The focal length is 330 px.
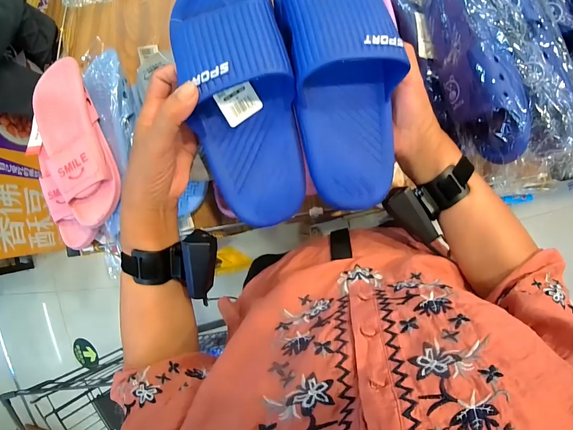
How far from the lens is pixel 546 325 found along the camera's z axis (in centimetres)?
19.1

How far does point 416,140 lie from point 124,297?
13.74 inches

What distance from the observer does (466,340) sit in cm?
18.1

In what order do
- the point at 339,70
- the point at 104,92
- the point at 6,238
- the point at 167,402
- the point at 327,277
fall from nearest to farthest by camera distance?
the point at 167,402, the point at 339,70, the point at 327,277, the point at 104,92, the point at 6,238

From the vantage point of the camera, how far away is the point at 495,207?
0.301 m

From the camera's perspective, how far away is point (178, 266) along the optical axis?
32.5cm

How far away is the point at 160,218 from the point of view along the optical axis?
309mm

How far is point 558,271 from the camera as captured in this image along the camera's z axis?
0.269 metres

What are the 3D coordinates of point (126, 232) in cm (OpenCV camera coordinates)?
(-15.8, 1.8, 29.9)

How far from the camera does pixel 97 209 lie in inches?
17.15

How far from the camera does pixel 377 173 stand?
326 mm

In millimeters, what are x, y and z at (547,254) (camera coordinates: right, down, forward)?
(281, 44, 272)

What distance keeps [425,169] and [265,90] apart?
18.3 centimetres

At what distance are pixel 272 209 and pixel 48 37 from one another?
1.381 metres

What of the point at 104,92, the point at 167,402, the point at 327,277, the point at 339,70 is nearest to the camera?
the point at 167,402

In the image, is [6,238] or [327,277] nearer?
[327,277]

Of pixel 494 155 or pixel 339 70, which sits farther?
pixel 494 155

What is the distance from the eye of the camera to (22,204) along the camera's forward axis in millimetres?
1086

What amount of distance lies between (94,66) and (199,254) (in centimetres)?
38.5

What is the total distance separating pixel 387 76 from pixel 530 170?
0.305 meters

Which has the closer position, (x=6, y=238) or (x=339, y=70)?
(x=339, y=70)

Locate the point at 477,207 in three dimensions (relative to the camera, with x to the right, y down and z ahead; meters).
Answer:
(0.200, -0.008, 0.305)

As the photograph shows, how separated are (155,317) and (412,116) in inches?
13.28
